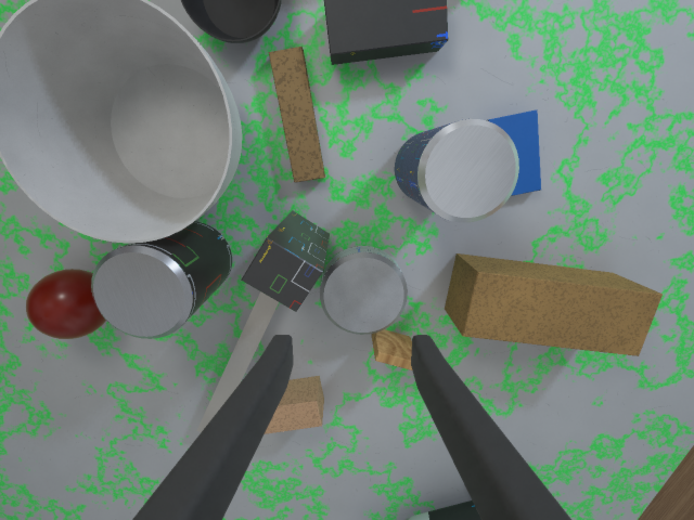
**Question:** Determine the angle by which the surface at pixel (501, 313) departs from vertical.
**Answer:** Around 90°.

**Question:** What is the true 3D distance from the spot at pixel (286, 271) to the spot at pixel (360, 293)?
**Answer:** Around 4.7 inches.

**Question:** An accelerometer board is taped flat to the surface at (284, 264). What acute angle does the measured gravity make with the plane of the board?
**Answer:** Around 90°.

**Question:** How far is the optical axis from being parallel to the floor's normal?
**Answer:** Around 16°.

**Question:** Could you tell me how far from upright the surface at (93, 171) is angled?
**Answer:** Around 14°.

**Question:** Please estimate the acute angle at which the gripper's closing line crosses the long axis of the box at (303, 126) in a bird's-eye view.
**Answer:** Around 81°.

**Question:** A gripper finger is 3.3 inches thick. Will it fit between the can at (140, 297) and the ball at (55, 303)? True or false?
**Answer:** False.

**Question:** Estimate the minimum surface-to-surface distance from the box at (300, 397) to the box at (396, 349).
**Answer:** Around 3.0 inches.

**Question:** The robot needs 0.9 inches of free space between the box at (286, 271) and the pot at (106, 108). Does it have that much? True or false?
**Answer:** True.

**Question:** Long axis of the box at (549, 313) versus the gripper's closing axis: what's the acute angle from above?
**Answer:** Around 8°.

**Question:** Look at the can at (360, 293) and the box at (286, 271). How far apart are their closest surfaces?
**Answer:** Around 0.6 inches.

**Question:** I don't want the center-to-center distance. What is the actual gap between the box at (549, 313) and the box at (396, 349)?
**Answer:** Around 1.9 inches.

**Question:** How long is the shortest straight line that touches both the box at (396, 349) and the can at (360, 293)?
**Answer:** Around 0.3 inches.

